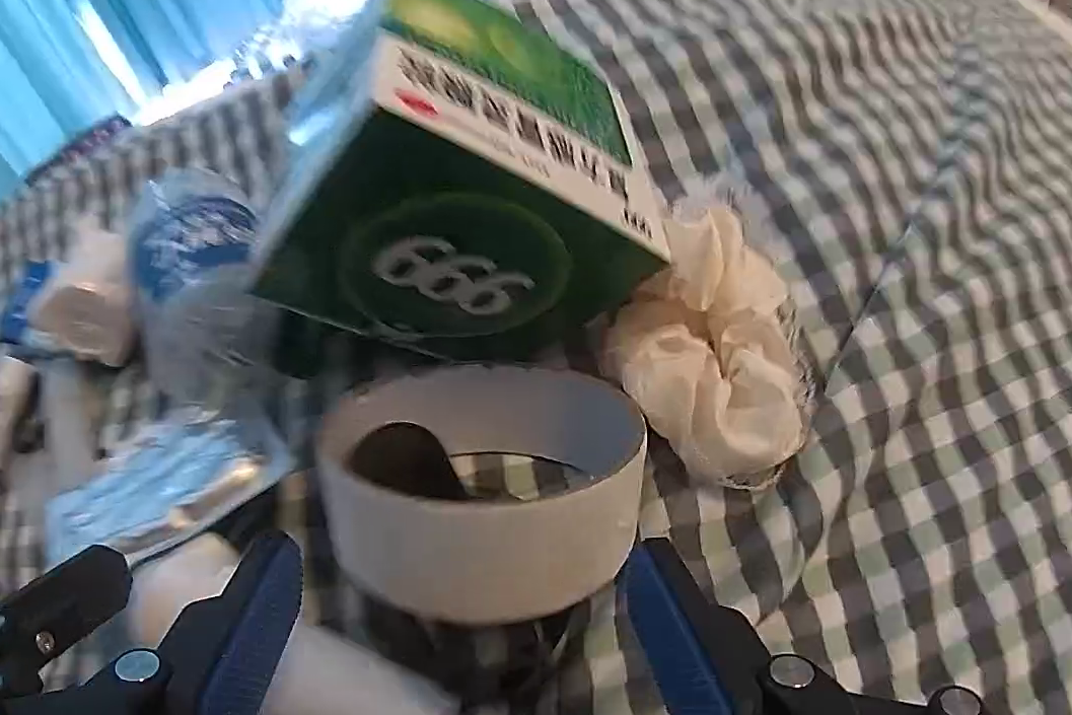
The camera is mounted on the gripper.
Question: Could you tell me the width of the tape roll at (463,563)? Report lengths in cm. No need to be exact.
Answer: About 7 centimeters across.

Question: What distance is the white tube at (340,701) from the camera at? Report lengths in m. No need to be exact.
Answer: Estimated at 0.14 meters.

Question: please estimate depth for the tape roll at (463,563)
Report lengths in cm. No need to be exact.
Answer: Depth: 12 centimeters.

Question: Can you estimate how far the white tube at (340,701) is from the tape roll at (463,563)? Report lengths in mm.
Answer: The distance is about 55 millimeters.

